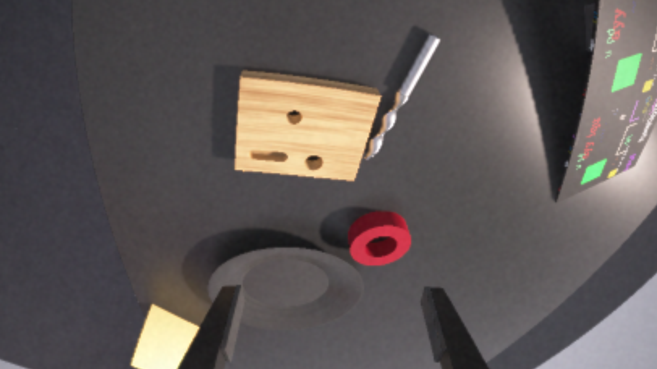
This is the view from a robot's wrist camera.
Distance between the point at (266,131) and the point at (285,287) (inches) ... 8.2 inches
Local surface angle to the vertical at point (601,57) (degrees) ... 79 degrees
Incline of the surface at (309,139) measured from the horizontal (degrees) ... 0 degrees
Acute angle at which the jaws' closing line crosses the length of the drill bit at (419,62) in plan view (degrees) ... 69 degrees
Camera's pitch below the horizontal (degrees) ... 49 degrees
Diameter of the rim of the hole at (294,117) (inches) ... 0.4 inches
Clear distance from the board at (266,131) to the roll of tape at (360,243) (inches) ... 2.1 inches
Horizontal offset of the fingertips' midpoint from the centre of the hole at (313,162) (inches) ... 1.0 inches
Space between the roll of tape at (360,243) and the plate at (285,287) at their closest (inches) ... 0.3 inches
